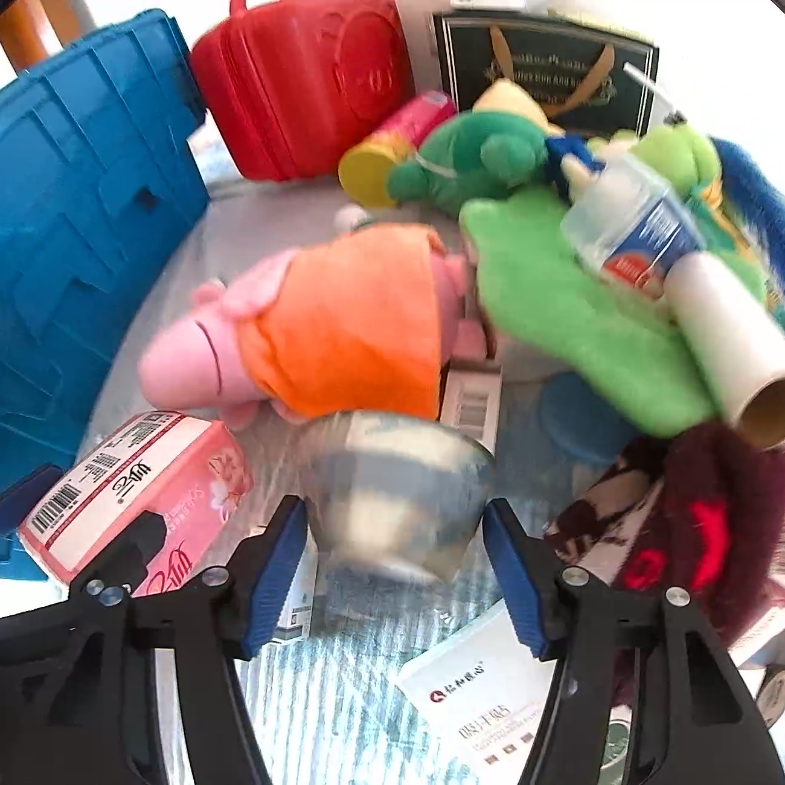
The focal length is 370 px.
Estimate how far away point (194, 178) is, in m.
0.32
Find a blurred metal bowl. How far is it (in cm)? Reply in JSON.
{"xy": [393, 490], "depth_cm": 9.4}
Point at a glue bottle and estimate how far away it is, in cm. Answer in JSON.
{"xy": [628, 236], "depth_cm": 11.8}
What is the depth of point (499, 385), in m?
0.18
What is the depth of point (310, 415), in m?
0.19
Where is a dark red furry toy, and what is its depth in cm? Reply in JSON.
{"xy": [689, 526], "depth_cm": 8.8}
